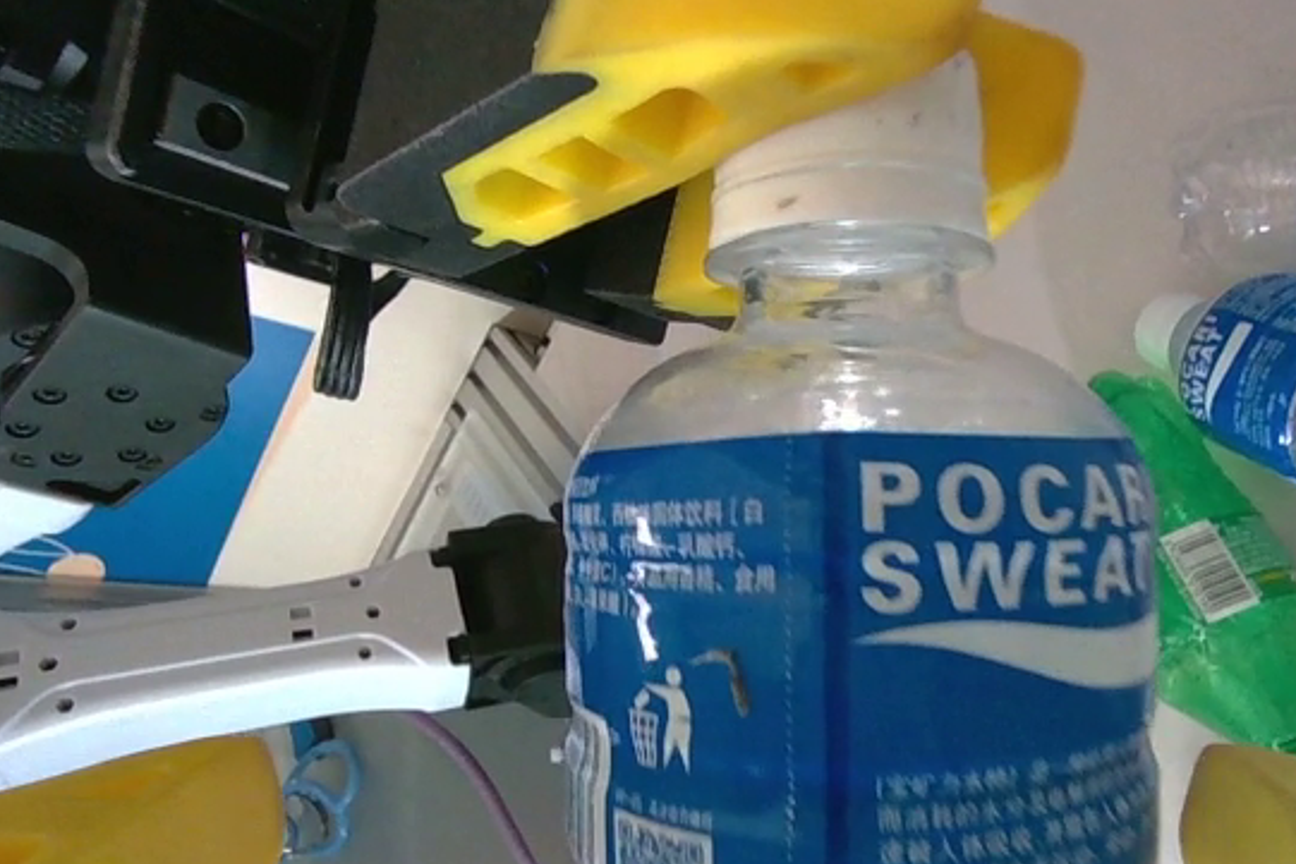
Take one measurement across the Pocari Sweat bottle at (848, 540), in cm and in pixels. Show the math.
Physical span ≈ 5.6 cm
Edge pixels: (568, 540), (1153, 540)
Span in the image = 1153 - 568 = 585 px
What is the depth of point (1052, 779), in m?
0.08
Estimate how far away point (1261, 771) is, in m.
0.08
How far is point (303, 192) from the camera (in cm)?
11.6
